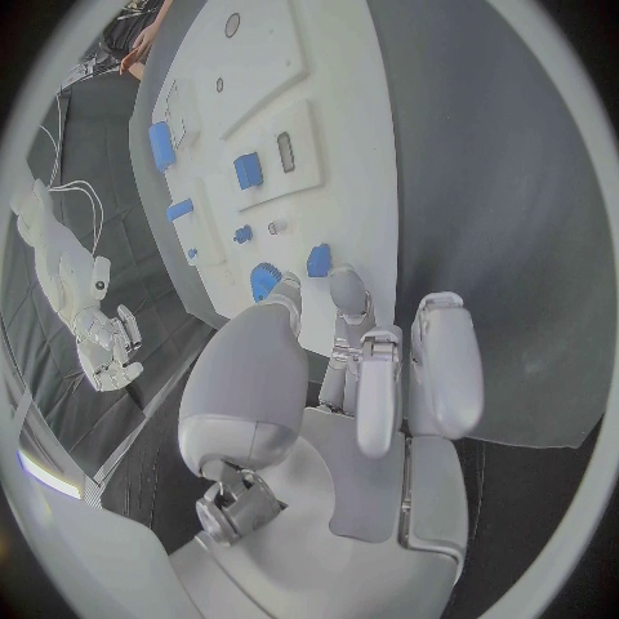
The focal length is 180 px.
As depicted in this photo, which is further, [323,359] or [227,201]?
[323,359]

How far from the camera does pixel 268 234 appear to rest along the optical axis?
17.5 centimetres

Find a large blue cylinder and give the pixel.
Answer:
(160, 146)

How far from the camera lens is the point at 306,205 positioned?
0.136 metres

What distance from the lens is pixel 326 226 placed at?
13.7 cm

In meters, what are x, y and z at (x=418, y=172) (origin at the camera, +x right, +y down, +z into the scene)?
(0.067, -0.071, 0.086)

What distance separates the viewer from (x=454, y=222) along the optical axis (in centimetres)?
8.8

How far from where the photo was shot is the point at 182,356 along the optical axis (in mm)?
1125

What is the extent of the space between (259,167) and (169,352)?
1359mm

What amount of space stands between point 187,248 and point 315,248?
0.288 meters

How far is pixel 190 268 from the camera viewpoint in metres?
0.377

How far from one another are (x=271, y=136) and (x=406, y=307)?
0.157 meters

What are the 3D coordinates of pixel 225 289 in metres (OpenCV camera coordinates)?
(-0.162, -0.034, 0.300)

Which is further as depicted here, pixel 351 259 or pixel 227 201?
pixel 227 201

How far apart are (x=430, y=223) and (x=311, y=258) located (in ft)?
0.297

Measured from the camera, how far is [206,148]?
15.3 cm

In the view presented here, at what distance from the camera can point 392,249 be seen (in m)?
0.117

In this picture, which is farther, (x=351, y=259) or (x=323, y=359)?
(x=323, y=359)
